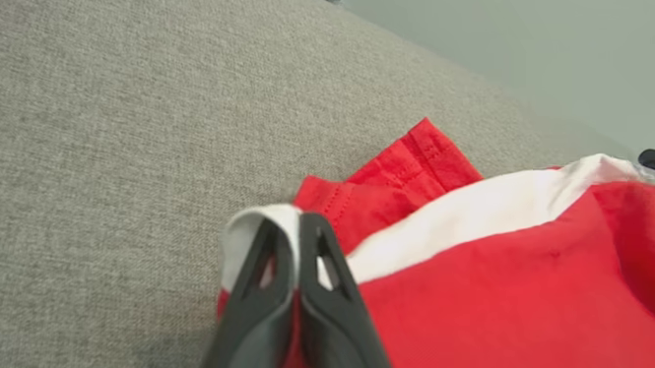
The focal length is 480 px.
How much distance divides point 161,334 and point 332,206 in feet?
0.256

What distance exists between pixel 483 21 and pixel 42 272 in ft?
2.378

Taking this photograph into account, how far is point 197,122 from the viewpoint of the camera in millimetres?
174

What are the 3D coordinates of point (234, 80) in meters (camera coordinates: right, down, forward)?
(-0.039, -0.044, 0.201)

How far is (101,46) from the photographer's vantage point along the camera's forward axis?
0.169m

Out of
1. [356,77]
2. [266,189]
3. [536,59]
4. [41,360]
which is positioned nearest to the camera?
[41,360]

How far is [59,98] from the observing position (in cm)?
14.5

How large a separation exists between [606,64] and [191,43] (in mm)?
822

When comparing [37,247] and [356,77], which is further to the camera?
[356,77]

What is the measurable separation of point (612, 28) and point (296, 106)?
74.0cm

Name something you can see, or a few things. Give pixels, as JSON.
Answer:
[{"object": "cloth", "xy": [567, 327]}]

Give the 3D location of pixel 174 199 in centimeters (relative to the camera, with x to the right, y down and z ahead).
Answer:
(-4.8, 0.5, 14.8)

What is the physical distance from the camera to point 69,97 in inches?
5.80

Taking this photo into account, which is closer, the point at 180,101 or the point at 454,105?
the point at 180,101

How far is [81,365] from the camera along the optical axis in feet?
0.348

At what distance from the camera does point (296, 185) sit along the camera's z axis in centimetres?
18.4

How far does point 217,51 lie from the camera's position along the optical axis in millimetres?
207

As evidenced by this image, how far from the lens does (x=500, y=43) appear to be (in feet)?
2.488
